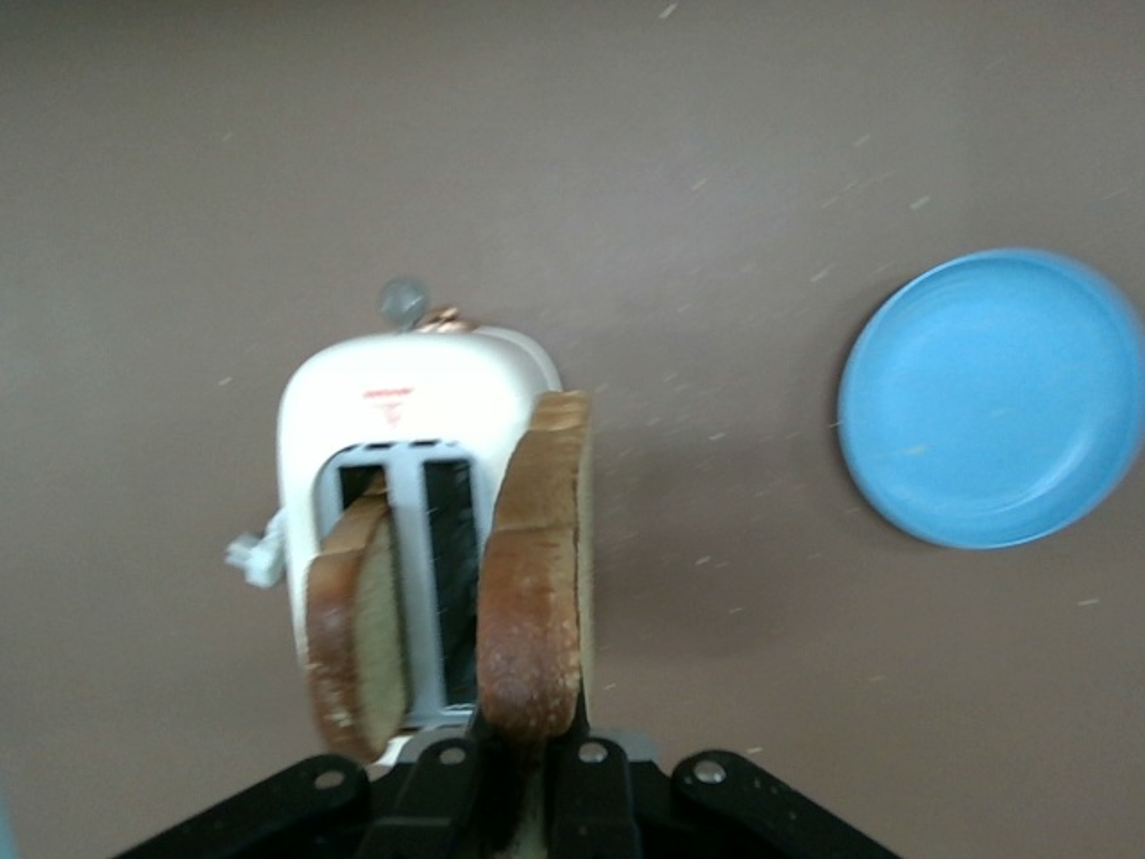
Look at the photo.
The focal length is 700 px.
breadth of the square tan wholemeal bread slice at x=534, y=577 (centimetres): 2
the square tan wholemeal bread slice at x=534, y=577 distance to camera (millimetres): 128
